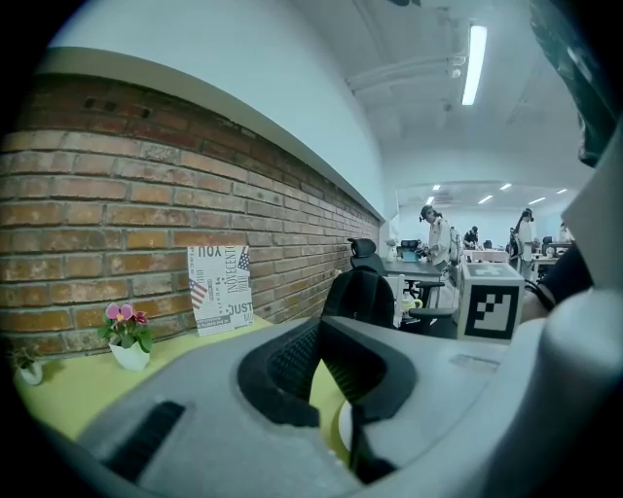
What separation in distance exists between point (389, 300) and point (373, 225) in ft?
6.03

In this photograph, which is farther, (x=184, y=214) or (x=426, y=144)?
(x=426, y=144)

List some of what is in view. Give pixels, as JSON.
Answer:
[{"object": "brick wall", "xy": [146, 214]}]

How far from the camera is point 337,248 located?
111.2 cm

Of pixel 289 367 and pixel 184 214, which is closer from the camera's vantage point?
pixel 289 367

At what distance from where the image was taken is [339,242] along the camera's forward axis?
1140 mm

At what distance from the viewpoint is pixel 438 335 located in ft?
2.21

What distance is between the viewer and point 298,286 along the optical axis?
73.6cm

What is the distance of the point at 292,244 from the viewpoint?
2.299 ft

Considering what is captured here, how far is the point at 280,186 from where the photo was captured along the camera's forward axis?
2.059ft

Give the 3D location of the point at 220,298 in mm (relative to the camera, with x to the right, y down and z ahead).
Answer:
(-266, 145, 359)

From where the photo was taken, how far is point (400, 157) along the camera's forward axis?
2348 millimetres

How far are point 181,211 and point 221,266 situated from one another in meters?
0.19

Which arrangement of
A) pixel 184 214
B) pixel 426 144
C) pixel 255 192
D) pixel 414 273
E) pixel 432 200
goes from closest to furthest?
pixel 184 214 → pixel 255 192 → pixel 414 273 → pixel 426 144 → pixel 432 200

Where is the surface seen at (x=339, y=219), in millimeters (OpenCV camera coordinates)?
(188, -216, 1139)

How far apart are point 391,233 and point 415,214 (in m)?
3.60

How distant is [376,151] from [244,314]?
2.72 m

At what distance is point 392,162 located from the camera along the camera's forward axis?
243.7 centimetres
